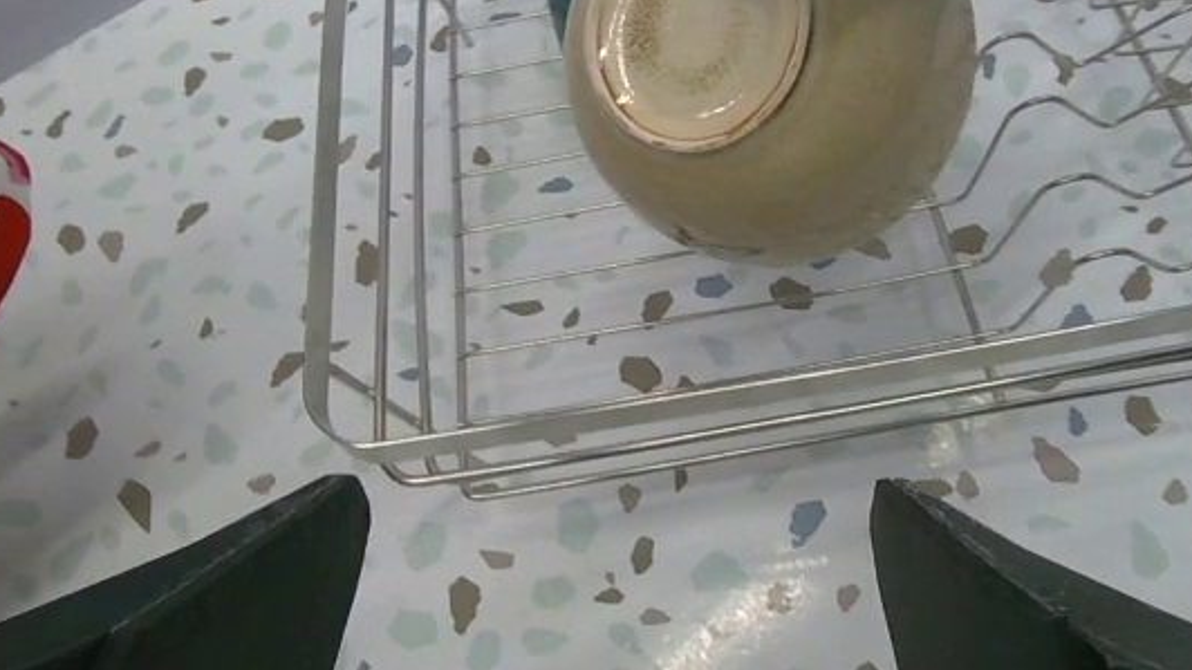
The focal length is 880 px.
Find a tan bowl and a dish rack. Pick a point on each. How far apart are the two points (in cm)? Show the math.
Tan bowl: pixel (769, 106), depth ≈ 20.2 cm
Dish rack: pixel (1148, 216), depth ≈ 36.4 cm
Difference across the image ≈ 17.8 cm
Depth difference = 36.4 − 20.2 = 16.2 cm
Distance = √(difference across the image² + depth difference²) = √(17.8² + 16.2²) = 24.1 cm
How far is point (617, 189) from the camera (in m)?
0.242
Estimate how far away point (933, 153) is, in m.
0.232
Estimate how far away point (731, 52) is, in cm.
20.6
